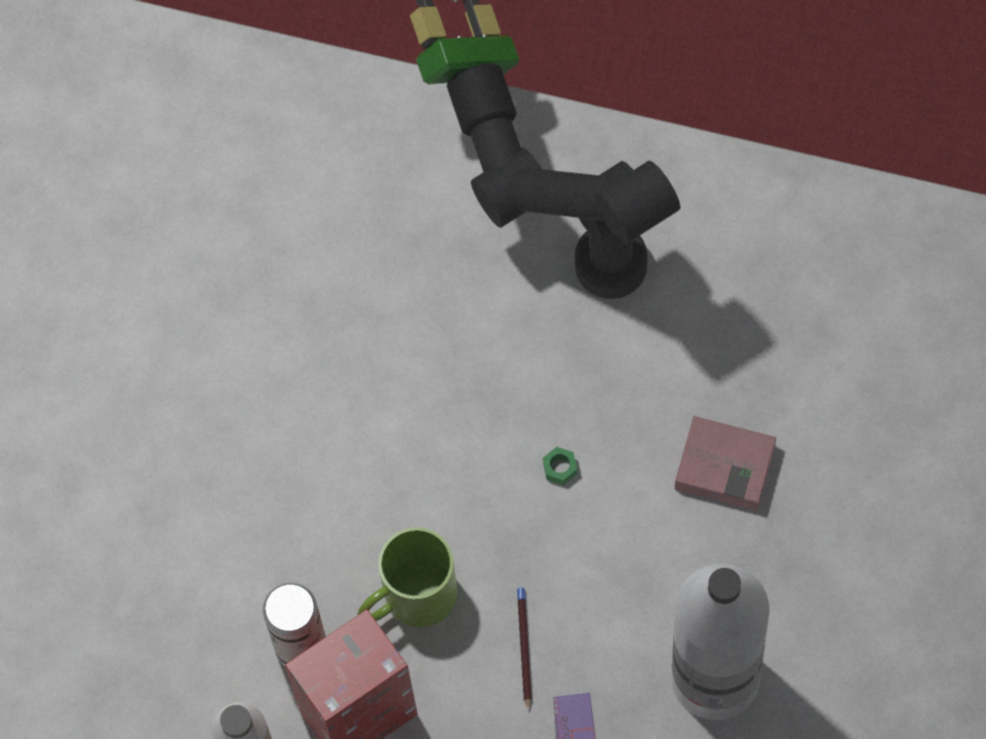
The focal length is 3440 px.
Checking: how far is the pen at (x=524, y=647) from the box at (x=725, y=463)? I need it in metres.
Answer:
0.28 m
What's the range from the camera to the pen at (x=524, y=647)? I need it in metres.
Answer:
3.43 m
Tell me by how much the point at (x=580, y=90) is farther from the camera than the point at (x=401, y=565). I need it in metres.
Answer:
1.19 m
